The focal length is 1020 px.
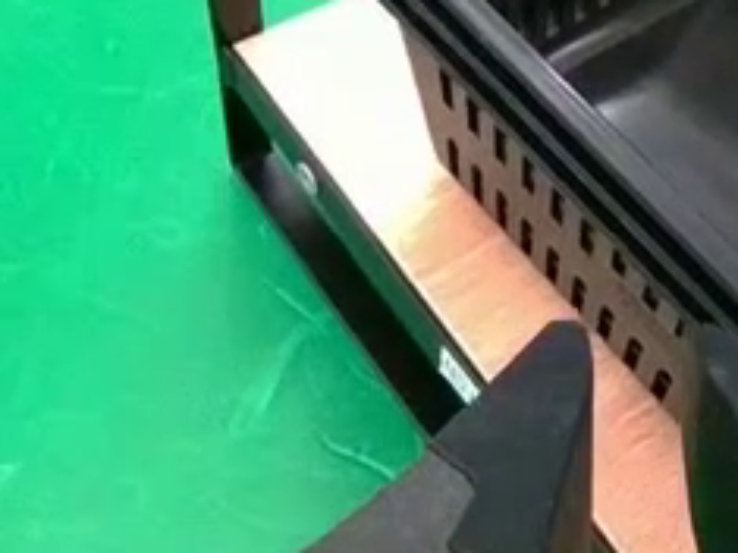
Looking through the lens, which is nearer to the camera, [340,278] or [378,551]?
[378,551]

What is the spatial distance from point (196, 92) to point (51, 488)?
10.1 cm

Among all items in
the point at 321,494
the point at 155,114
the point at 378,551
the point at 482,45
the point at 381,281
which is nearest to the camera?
the point at 378,551

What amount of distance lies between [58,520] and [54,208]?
0.235 ft

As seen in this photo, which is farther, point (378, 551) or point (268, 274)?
point (268, 274)

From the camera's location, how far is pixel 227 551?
0.680 ft

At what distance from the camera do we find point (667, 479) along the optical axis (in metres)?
0.151

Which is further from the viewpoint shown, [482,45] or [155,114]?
[155,114]

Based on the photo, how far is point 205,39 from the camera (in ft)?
0.886

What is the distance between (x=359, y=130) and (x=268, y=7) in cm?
10.3

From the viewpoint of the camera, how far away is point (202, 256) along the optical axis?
0.239 m

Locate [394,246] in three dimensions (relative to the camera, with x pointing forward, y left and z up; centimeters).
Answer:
(17.5, -0.5, 0.5)

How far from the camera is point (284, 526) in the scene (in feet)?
0.687

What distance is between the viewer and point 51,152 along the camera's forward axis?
0.826 feet

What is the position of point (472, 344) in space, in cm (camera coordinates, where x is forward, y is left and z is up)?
(16.6, -1.7, -1.1)

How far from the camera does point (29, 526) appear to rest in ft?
0.689

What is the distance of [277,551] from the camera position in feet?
0.681

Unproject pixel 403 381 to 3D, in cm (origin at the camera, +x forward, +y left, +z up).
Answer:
(22.1, -0.8, -2.2)

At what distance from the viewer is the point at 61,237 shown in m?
0.241

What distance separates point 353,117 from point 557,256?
50 millimetres

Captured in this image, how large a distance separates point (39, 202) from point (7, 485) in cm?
6.5

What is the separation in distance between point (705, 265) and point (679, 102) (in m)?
0.073

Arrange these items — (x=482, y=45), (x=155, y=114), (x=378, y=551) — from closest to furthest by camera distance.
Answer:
(x=378, y=551) → (x=482, y=45) → (x=155, y=114)
